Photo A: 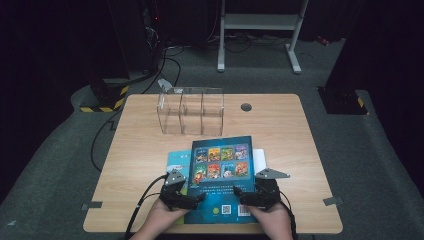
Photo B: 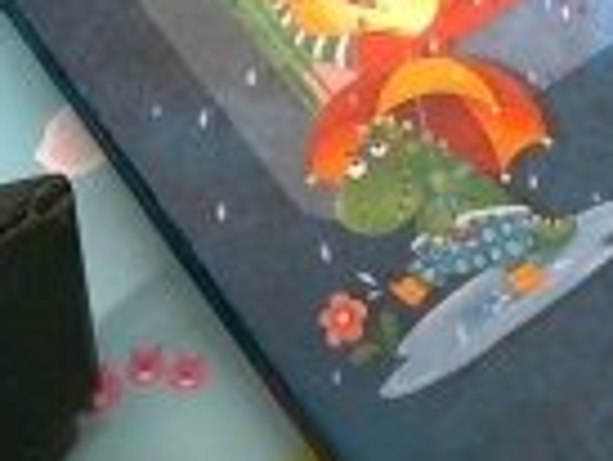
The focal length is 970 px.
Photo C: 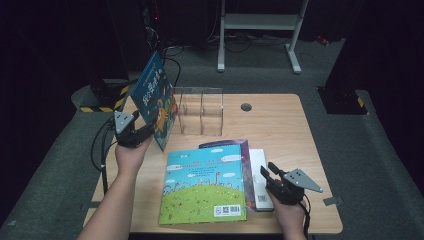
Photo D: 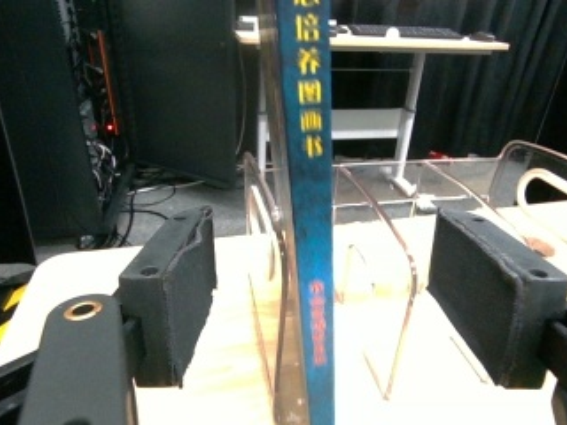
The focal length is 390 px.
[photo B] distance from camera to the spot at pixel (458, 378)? about 0.092 meters
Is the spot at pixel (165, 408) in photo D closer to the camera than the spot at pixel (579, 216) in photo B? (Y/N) N
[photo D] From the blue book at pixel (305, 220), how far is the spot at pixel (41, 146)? about 1.403 meters
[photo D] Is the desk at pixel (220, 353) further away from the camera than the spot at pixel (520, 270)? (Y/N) Y
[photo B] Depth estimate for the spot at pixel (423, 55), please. about 0.105 meters
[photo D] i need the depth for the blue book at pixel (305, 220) about 0.070 meters
